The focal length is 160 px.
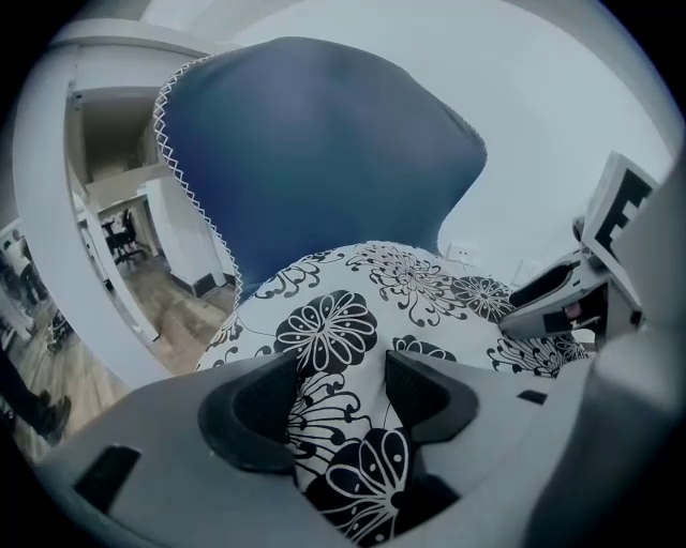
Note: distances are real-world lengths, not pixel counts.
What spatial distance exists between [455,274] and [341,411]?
152mm

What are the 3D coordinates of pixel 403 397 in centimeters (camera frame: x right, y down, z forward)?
(2.9, 6.2, 6.7)

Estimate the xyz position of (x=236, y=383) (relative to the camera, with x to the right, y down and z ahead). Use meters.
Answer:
(-0.039, 0.039, 0.045)

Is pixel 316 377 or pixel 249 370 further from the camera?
pixel 316 377

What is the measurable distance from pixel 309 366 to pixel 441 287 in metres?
0.126

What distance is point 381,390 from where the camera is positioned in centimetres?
8.4

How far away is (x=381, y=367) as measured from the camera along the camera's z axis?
9.1cm

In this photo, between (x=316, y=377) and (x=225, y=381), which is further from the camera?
(x=316, y=377)

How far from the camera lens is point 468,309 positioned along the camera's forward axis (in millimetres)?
129

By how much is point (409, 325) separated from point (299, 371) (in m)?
0.080

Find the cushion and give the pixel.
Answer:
(354,310)

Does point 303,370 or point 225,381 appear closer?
point 225,381

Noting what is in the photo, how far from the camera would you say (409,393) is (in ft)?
0.204

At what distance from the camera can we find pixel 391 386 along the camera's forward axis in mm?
79

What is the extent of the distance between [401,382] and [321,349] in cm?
4.9

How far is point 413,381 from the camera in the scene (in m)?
0.061

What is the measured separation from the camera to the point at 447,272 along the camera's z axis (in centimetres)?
14.4

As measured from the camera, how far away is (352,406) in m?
0.071
